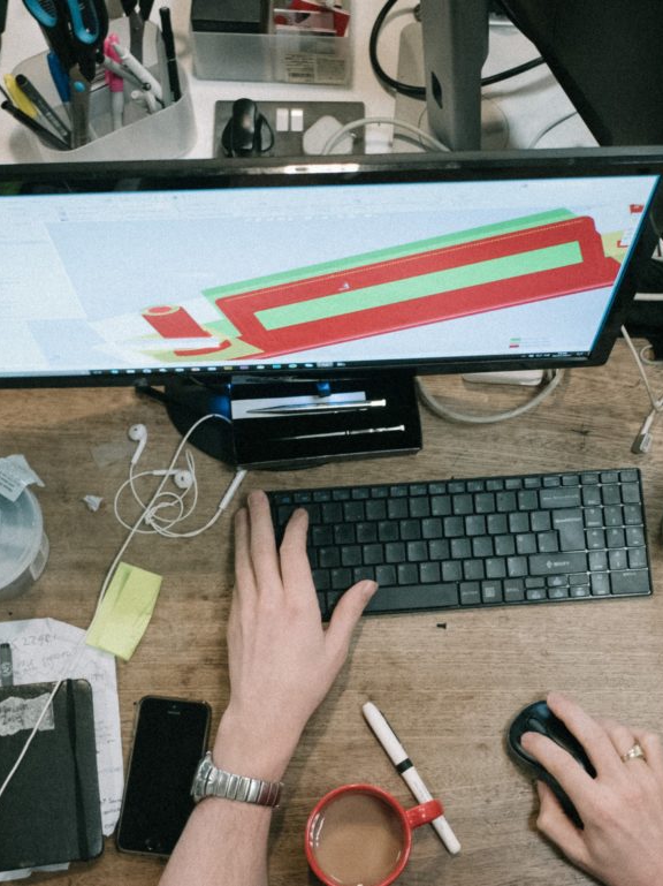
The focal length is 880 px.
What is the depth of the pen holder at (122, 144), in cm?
98.5
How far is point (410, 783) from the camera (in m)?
0.813
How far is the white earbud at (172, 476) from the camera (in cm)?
92.5
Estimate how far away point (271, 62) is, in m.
1.041
